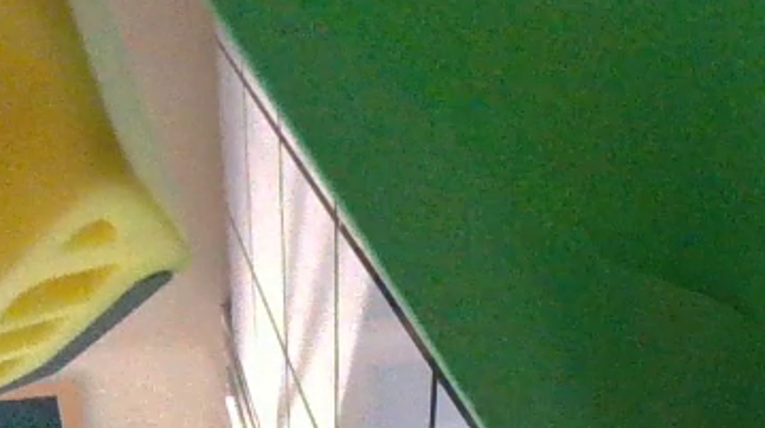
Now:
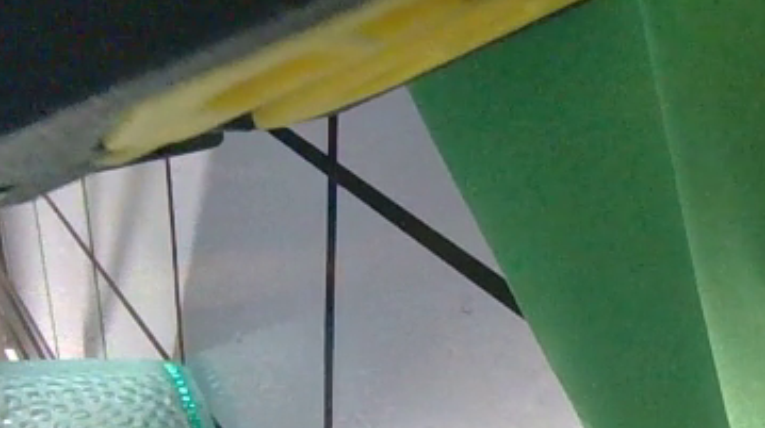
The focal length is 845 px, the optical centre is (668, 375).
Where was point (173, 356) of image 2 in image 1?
out of view
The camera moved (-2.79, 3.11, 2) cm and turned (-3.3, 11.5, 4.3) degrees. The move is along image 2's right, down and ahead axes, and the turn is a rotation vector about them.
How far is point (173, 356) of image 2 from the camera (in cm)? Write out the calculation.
Match in image 1: out of view, so can't triangulate
Estimated depth: about 26.5 cm
